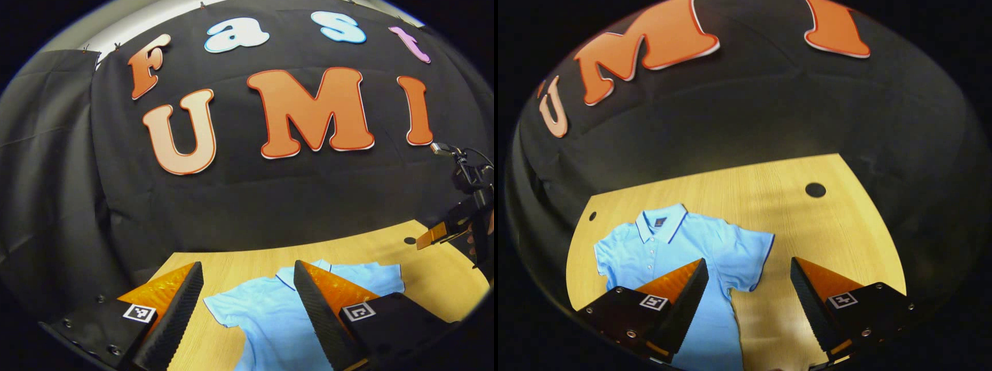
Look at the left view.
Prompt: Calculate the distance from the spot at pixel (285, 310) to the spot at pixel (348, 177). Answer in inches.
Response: 19.6 in

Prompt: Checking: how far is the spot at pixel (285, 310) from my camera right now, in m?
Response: 0.361 m

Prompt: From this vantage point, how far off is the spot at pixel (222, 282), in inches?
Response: 21.1 in

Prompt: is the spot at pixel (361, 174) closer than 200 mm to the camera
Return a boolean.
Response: false

